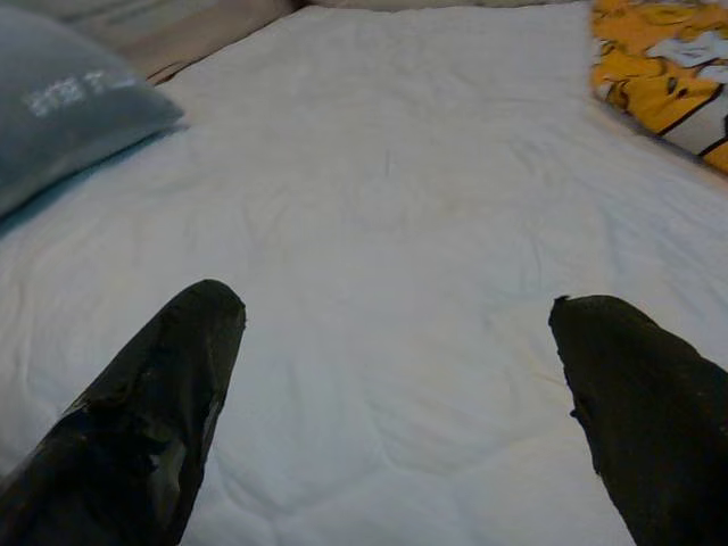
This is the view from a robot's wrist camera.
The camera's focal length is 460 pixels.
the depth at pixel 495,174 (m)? 0.503 m
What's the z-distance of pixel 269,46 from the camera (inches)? 36.2 in
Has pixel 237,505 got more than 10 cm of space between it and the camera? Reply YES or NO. YES
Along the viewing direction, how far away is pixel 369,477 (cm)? 28.1 cm
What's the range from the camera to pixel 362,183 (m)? 0.514 m
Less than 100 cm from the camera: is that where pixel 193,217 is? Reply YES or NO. YES
